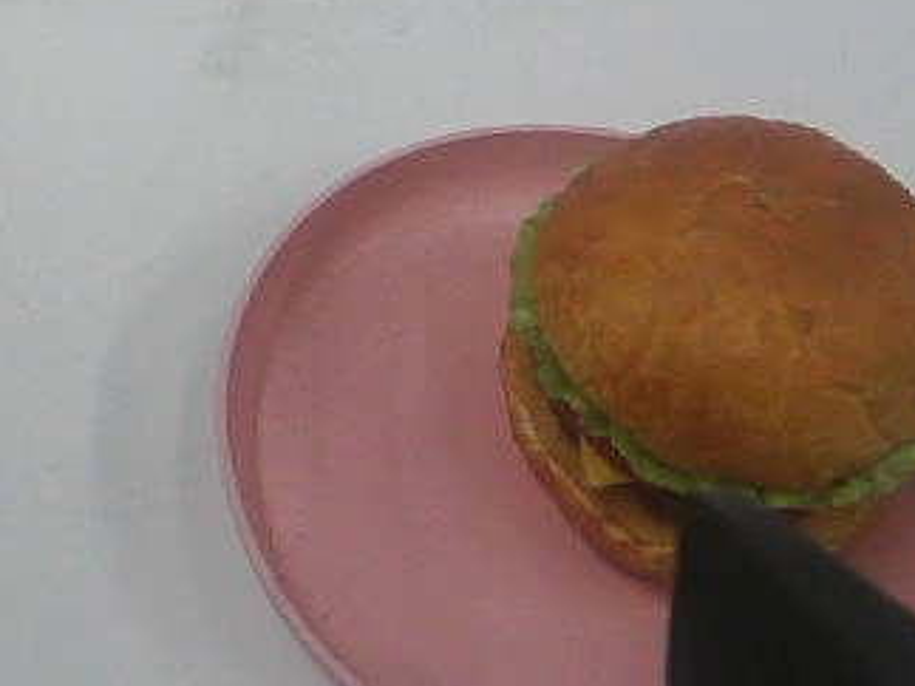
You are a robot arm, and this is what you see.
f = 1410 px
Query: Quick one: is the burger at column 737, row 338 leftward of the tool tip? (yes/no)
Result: No.
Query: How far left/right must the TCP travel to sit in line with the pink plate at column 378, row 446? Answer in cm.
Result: That's 3.6 centimetres to the right.
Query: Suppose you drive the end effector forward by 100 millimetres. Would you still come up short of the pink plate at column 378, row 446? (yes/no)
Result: Yes.
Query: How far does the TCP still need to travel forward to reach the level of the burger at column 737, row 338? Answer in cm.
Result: 19.1 centimetres ahead.
